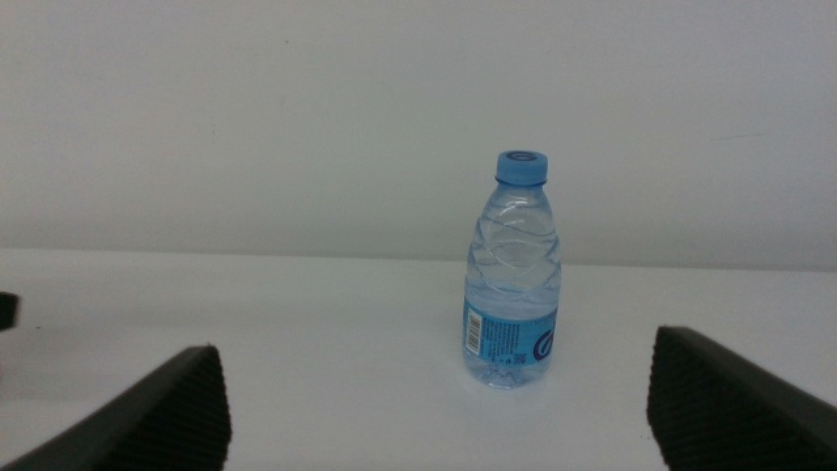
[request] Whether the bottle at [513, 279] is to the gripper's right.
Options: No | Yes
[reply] Yes
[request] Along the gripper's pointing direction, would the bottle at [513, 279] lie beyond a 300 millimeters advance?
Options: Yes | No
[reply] No
